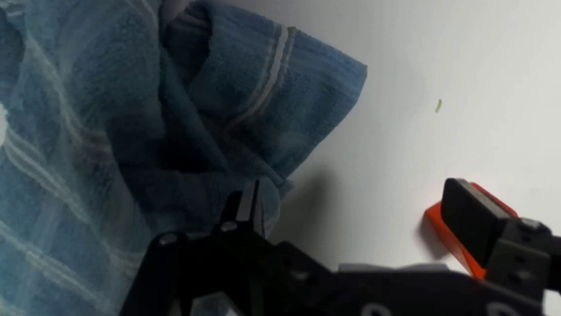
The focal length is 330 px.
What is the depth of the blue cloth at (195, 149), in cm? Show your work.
Physical size ≈ 17.7 cm
Edge pixels: (0, 149), (311, 149)
Size in the image = 311 − 0 = 311 px
Distance from the camera = focal length × physical size ÷ size in the image = 330 × 17.7 ÷ 311 = 18.8 cm
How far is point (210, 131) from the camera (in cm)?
20.5
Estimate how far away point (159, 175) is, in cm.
18.2
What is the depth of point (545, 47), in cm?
25.9
